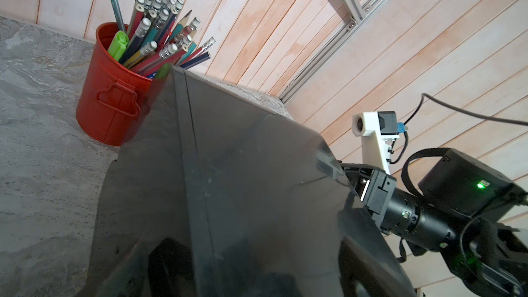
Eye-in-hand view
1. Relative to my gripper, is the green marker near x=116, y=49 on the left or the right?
left
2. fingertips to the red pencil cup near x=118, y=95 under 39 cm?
yes
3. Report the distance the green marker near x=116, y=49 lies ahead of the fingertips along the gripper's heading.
149 mm
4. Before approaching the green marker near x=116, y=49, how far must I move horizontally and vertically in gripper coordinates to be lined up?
left: 121 mm / up: 62 mm
